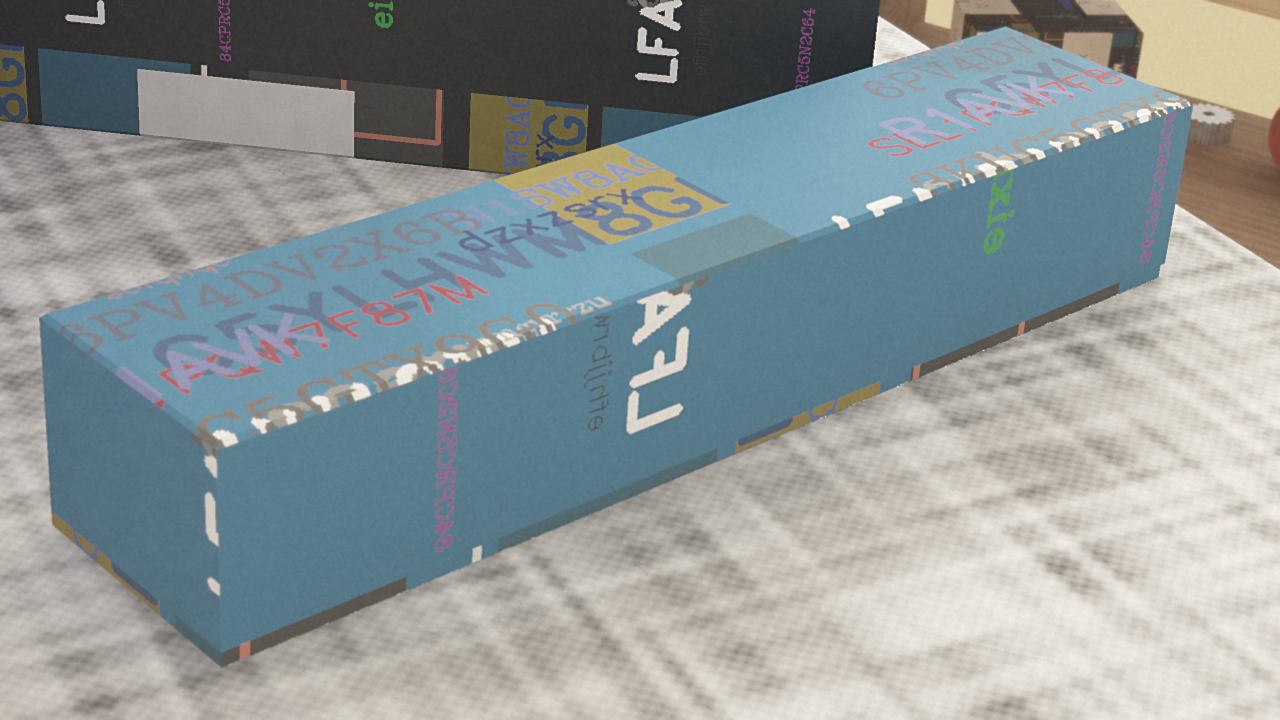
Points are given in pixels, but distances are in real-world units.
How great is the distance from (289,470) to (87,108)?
18.3 cm

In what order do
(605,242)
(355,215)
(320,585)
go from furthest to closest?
(355,215) → (605,242) → (320,585)

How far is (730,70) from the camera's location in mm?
469

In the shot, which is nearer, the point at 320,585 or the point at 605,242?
the point at 320,585

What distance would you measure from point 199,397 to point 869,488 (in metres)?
0.11

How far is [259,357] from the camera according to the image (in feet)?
1.12

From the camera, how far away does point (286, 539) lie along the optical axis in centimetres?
33.5

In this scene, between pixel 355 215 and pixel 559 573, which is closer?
pixel 559 573

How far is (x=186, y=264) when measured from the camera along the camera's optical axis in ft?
1.45

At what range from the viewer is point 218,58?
0.48 meters

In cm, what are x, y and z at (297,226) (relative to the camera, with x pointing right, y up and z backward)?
(-6.4, 2.5, -46.0)

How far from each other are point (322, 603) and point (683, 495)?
6.6cm

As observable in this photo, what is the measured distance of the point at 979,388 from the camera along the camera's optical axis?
420 mm

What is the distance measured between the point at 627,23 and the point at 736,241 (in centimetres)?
9.8

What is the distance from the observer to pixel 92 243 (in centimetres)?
44.8

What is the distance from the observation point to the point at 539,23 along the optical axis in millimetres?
469

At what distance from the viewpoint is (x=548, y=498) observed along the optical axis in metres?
0.37

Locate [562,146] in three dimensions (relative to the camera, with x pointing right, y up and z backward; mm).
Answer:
(-15, 42, -481)

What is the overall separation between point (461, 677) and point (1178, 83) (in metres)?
2.21

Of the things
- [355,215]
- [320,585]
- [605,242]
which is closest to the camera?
[320,585]

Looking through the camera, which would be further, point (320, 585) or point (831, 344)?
point (831, 344)

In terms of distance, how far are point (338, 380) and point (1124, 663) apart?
11.8 centimetres

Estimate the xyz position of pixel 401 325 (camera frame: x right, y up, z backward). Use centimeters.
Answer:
(-3.4, 0.5, -35.1)
